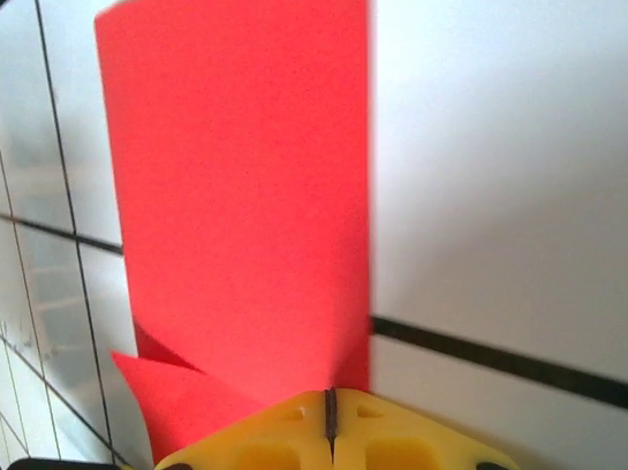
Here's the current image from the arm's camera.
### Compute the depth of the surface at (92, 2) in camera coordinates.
around 141 mm

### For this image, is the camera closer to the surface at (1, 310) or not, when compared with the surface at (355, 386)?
no

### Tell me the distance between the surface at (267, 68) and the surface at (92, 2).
around 85 mm

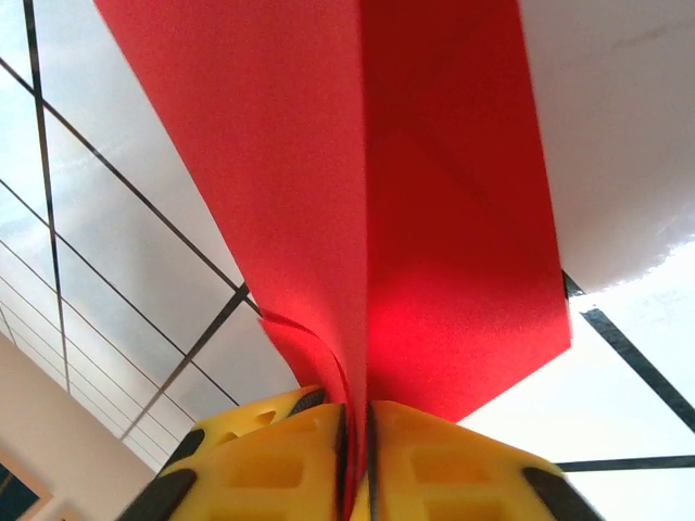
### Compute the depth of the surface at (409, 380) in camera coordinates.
around 125 mm

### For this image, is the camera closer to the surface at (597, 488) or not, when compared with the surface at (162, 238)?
yes

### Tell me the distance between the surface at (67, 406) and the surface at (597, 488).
around 732 mm

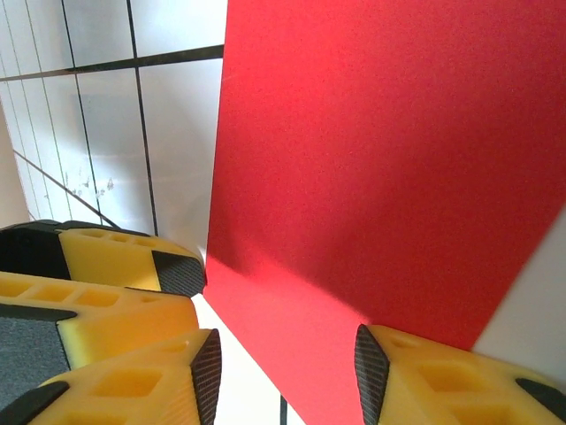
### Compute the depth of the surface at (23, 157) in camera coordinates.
around 479 mm

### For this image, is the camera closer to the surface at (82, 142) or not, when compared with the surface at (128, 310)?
no

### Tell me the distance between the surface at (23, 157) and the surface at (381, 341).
around 564 mm

